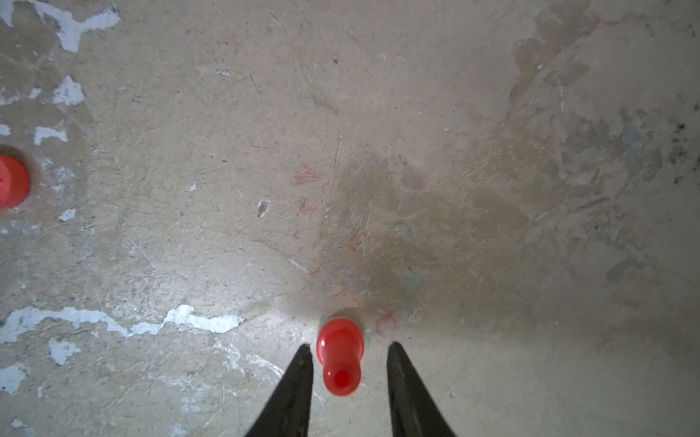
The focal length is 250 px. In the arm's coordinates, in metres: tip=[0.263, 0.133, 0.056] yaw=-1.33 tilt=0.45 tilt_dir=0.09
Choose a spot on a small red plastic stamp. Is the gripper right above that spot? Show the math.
Small red plastic stamp: pixel (341, 355)
Spot straight below the gripper: (343, 309)
Error right in the image ≈ -0.002 m
Error up in the image ≈ -0.010 m
Image right, in the arm's axes = (cos(yaw), sin(yaw)) = (cos(-1.33), sin(-1.33)) = (0.238, -0.971)
Image up, in the arm's axes = (-sin(yaw), cos(yaw)) = (0.971, 0.238)
Move = error right · image right + error up · image up = -0.002 · (0.238, -0.971) + (-0.010) · (0.971, 0.238) = (-0.010, 0.000) m
New position = tip + move = (0.263, 0.133) + (-0.010, 0.000) = (0.253, 0.133) m
Distance to move = √((-0.010)² + 0.000²) = 0.010 m
Lined up (within 0.02 m)? 0.010 < 0.02, so yes
